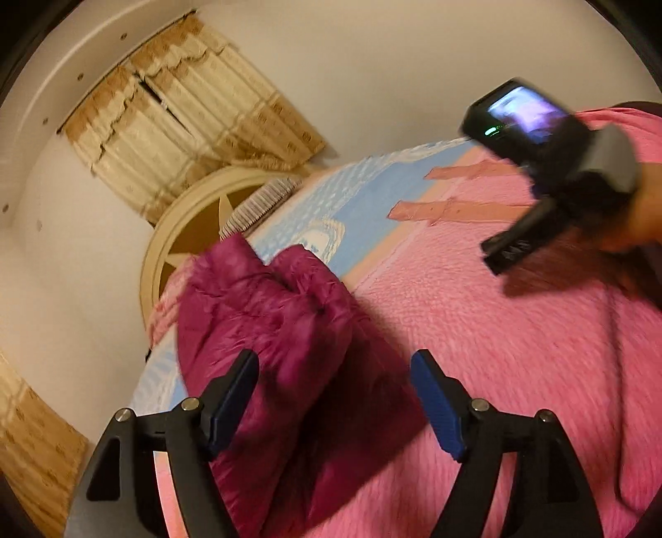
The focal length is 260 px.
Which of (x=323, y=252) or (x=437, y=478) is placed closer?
(x=437, y=478)

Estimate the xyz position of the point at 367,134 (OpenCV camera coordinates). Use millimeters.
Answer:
(277, -1231, 1824)

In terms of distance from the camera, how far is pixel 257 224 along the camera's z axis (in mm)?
1424

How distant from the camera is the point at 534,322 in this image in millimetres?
134

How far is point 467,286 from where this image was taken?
0.666 ft

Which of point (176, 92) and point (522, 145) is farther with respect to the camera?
point (176, 92)

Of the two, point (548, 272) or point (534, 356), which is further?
point (548, 272)

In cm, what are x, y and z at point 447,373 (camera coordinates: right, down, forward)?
(8.0, 6.3, 15.9)

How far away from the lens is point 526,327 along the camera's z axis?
0.449ft

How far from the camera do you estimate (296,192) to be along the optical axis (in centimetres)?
143.7

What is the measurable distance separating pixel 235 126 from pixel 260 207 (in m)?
0.727

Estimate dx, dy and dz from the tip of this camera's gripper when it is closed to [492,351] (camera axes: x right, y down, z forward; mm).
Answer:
(109, 11, 15)

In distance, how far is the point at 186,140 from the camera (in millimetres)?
1359

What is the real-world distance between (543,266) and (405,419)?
0.526 feet

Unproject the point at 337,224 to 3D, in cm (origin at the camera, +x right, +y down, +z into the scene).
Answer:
(1.0, -13.2, 55.0)

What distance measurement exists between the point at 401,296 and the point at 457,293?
0.064m

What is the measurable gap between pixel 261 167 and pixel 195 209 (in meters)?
0.556

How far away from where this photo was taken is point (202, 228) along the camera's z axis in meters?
1.598

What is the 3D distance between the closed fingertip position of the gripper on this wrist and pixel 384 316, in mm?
131

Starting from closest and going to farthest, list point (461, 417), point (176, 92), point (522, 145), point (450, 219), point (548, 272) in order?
1. point (461, 417)
2. point (522, 145)
3. point (548, 272)
4. point (450, 219)
5. point (176, 92)

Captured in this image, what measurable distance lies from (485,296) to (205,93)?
2.056 meters

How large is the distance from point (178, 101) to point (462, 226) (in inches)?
80.26

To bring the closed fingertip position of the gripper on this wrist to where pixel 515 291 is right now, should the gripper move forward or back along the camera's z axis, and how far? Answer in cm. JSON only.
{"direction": "forward", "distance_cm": 3.1}

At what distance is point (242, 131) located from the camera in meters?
1.487

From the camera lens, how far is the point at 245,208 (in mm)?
1432

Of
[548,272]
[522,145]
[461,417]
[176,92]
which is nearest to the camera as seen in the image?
[461,417]

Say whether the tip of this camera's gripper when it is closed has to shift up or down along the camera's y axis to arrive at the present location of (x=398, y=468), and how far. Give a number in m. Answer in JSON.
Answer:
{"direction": "down", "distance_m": 0.082}
